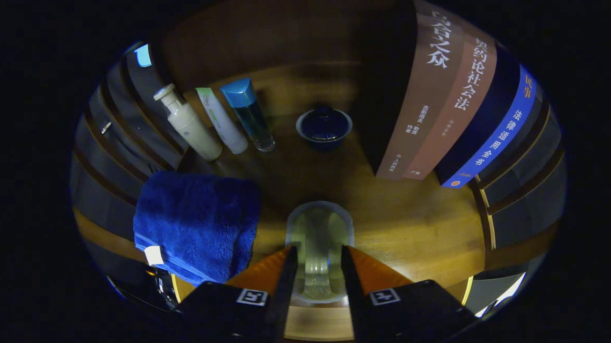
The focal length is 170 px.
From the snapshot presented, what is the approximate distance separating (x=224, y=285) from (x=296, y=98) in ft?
1.011

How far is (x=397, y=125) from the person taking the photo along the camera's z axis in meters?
0.134

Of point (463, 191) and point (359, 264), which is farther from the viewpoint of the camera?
point (463, 191)

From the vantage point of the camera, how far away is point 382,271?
84 millimetres

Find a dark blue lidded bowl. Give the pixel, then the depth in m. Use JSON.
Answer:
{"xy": [323, 127], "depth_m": 0.218}

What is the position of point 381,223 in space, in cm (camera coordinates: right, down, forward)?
(9.2, 7.2, 18.4)

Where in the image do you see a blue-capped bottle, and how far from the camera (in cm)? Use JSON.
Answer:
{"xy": [248, 113], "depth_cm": 19.7}

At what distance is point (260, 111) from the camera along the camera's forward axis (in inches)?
8.24

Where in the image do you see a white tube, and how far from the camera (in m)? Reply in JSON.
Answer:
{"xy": [221, 120], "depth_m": 0.213}

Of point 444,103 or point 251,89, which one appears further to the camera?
point 251,89

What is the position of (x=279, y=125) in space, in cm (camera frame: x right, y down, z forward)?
(-5.0, -10.0, 31.0)

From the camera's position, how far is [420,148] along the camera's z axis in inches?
5.97

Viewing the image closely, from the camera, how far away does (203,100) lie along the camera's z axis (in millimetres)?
185

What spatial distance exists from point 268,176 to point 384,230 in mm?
177

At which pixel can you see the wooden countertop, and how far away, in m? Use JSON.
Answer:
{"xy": [416, 227], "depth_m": 0.171}

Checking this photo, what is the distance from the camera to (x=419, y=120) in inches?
4.70

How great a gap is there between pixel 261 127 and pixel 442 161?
26.3cm

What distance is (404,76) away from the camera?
95 mm

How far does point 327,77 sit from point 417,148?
7.31 inches

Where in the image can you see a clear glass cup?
[319,232]

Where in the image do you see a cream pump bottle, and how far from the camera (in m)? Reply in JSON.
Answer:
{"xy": [188, 123], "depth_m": 0.205}

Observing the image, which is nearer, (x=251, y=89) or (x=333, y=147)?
(x=251, y=89)

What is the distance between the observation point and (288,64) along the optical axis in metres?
0.212
